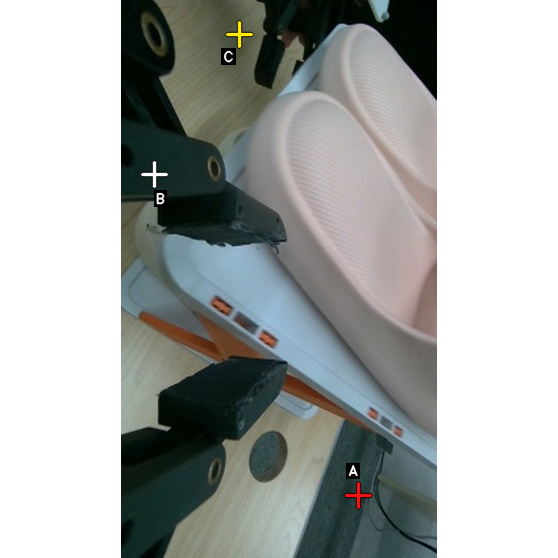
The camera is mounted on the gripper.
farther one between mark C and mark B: Mark C
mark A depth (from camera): 122.7 centimeters
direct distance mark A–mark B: 156.0 centimeters
